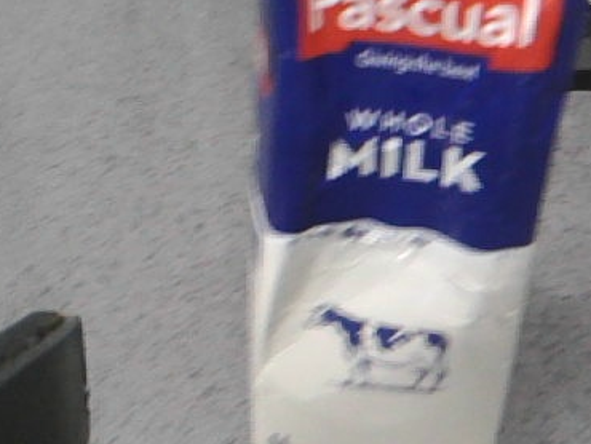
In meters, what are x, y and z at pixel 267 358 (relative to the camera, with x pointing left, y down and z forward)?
(0.007, 0.037, 0.218)

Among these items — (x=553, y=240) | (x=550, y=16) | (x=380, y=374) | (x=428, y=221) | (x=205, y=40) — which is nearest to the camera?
(x=550, y=16)

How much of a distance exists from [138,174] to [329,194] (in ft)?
0.804

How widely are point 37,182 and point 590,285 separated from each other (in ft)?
0.900

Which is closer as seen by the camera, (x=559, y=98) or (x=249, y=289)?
(x=559, y=98)

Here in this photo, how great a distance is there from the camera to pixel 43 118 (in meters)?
0.460

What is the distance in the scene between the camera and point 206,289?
344 mm

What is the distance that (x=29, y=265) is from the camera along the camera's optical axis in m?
0.361

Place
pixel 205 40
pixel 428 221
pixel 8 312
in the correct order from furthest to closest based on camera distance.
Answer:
pixel 205 40 → pixel 8 312 → pixel 428 221

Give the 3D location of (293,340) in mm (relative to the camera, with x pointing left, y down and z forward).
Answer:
(1, 32, 213)

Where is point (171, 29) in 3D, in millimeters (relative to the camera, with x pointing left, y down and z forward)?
(87, -135, 552)

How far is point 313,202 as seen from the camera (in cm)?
18.7

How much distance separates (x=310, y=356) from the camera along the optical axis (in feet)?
0.707

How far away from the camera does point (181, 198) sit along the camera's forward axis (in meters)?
0.396

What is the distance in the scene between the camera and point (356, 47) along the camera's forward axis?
164mm

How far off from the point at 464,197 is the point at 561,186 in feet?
0.768

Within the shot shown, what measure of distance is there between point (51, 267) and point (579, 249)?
239 mm

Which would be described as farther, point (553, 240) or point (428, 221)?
point (553, 240)

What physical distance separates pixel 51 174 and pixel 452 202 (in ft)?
0.934

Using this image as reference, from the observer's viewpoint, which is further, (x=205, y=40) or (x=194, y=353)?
(x=205, y=40)

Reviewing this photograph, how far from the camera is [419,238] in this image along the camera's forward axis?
0.191m

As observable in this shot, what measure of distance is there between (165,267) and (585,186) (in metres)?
0.213

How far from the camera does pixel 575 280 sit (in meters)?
0.339
